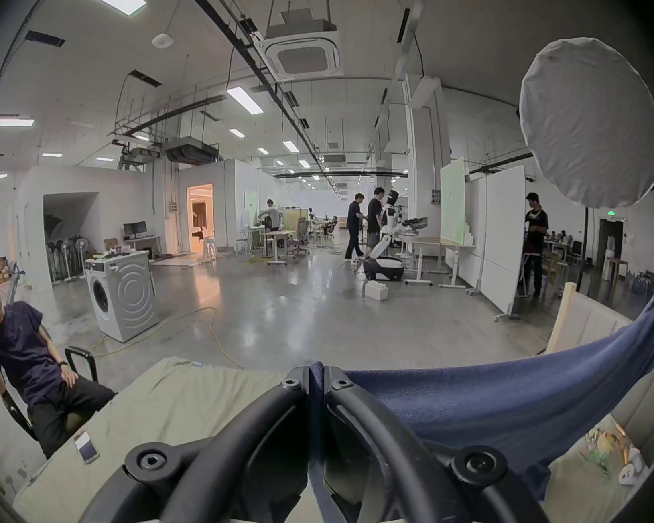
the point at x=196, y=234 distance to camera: 6.65 m.
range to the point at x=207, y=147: 5.72 m.
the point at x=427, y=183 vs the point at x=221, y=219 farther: The point at x=221, y=219.
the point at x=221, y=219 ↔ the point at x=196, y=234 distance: 1.09 m.
